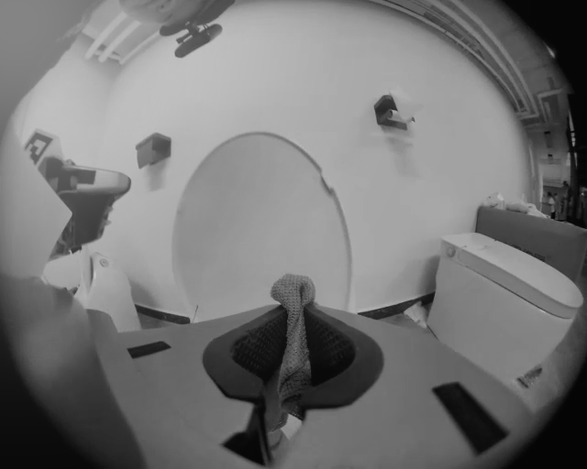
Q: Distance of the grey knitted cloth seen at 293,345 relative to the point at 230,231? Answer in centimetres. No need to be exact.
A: about 23 centimeters
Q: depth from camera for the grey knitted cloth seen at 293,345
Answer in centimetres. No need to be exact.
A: about 9 centimeters
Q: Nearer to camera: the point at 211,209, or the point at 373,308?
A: the point at 211,209
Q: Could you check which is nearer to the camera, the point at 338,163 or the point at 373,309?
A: the point at 338,163
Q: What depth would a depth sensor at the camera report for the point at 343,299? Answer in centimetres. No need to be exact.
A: about 21 centimeters
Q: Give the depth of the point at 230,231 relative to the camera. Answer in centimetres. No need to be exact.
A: about 25 centimeters
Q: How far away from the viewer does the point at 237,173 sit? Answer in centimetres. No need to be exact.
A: about 25 centimeters
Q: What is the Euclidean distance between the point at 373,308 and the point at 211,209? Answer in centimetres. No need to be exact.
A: about 88 centimeters
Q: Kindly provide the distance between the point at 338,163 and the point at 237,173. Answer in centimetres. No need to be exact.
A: about 45 centimeters
